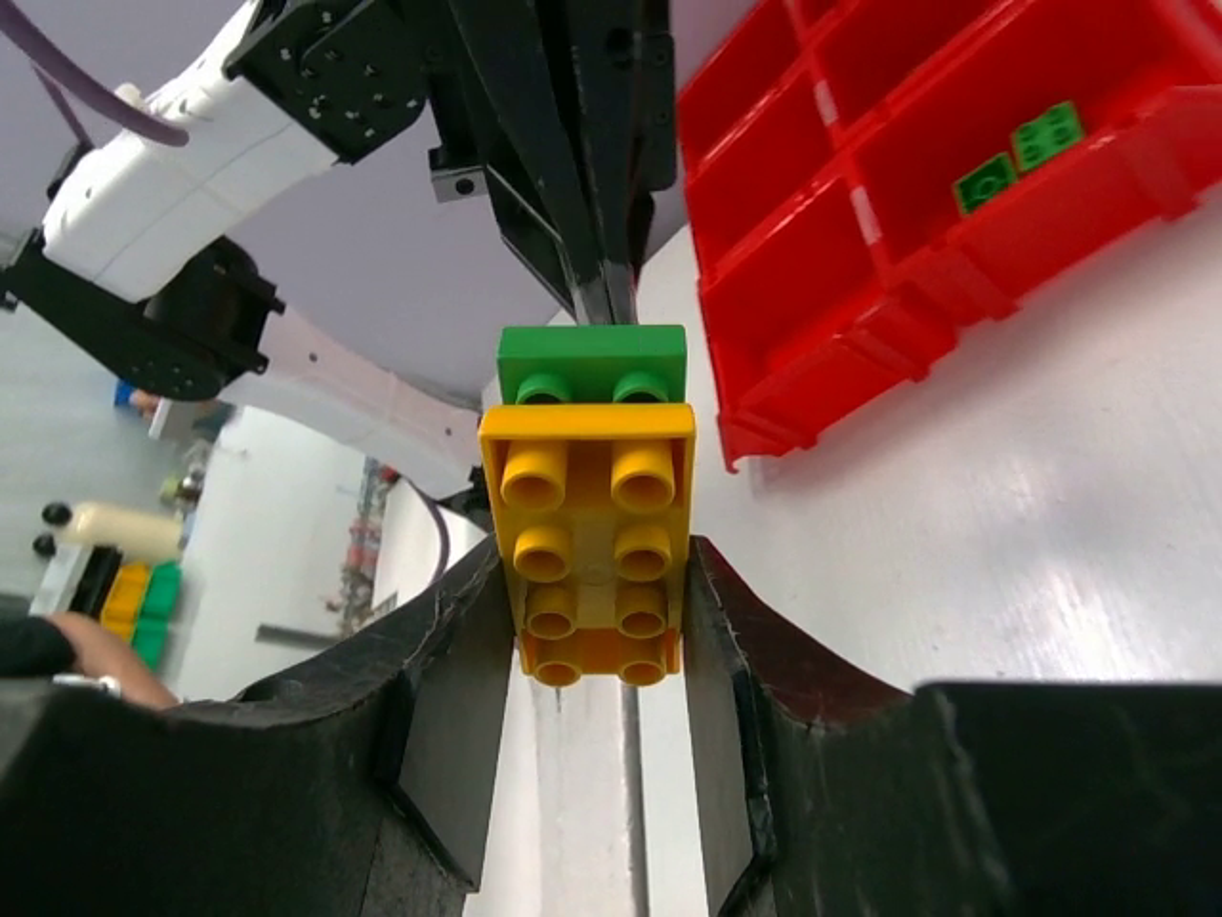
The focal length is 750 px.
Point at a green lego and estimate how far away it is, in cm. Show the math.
Position in the image: (589, 362)
Edges: (497, 364), (684, 364)
Span in pixels = 684 − 497 = 187 px
Actual span ≈ 2.9 cm
Distance = focal length × actual span ÷ span in pixels = 750 × 2.9 ÷ 187 = 11.6 cm
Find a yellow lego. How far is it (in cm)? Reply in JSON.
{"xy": [589, 554], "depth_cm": 12.4}
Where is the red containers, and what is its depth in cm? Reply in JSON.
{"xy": [898, 251], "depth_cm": 41.2}
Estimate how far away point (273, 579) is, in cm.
234.4
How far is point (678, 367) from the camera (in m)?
0.117
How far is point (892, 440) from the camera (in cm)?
46.2
